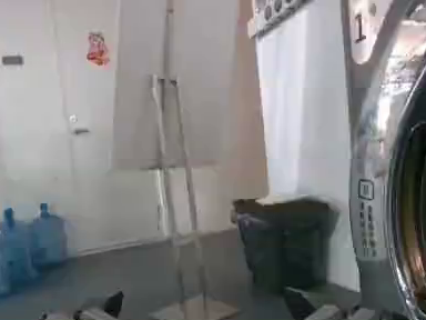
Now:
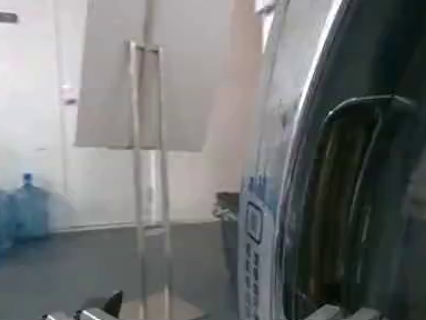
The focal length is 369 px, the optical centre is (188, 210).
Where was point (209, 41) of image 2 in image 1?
[217, 68]
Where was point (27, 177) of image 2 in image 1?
[43, 206]
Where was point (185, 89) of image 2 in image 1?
[200, 111]
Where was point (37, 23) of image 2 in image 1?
[41, 64]
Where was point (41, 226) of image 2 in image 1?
[61, 251]
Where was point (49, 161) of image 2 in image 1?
[62, 190]
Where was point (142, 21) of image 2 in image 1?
[161, 58]
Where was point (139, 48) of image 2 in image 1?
[160, 80]
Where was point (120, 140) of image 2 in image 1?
[149, 162]
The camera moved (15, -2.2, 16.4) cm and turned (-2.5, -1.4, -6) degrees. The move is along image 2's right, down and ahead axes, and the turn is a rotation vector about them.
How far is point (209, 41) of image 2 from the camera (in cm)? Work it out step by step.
Same point in image 1: (217, 68)
Lens distortion: small
Without the rotation = (217, 68) rotated by (2.5, 1.4, 6) degrees = (243, 53)
Disparity in x = 243 - 209 = 34 px
Pixels from centre = 243 - 188 = 55 px
Depth = (focal length * move right - pixels from centre * move ahead) / disparity = (369 * 15 - 55 * 16.4) / 34 = (5535 - 902) / 34 = 4633 / 34 = 136.3 cm
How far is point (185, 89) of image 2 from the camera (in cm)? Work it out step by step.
Same point in image 1: (200, 111)
Lens distortion: small
Without the rotation = (200, 111) rotated by (2.5, 1.4, 6) degrees = (221, 96)
Disparity in x = 221 - 185 = 36 px
Pixels from centre = 221 - 188 = 33 px
Depth = (focal length * move right - pixels from centre * move ahead) / disparity = (369 * 15 - 33 * 16.4) / 36 = (5535 - 541.2) / 36 = 4993.8 / 36 = 138.7 cm
